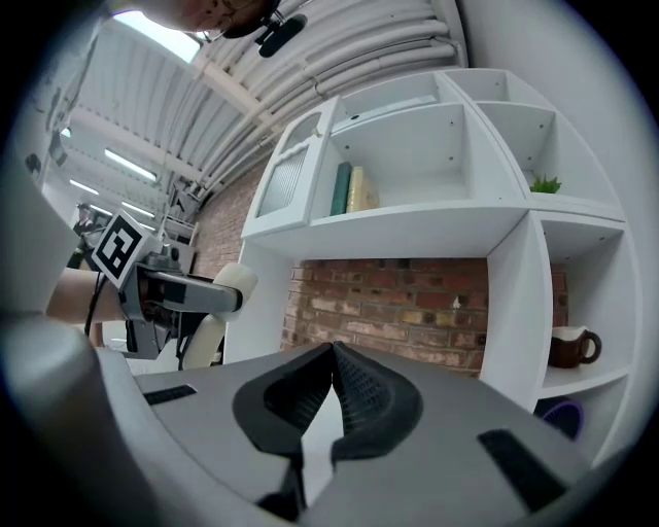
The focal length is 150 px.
Please give distance of point 221,185 from the white shelves @ 443,221. Write numbers in words.
Three hundred seven centimetres.

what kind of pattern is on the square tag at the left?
it has a blocky black and white pattern, like a fiducial marker.

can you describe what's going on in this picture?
a gripper with dark jaws is pointed toward a white shelving unit set against a brick wall. the shelves hold a few items, like books, a small plant and a brown mug-like object. another gripper with a square marker on it is off to the left, and there are pipes and lights along the ceiling.

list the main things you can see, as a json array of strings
["white shelving unit", "cabinet door with glass panel", "books", "green plant", "brown mug-like object", "dark round object with purple rim", "brick wall", "gripper jaws", "black and white square marker", "ceiling pipes", "ceiling lights"]

Point 391,222 and point 407,243: which one is nearer to the camera?
Point 391,222.

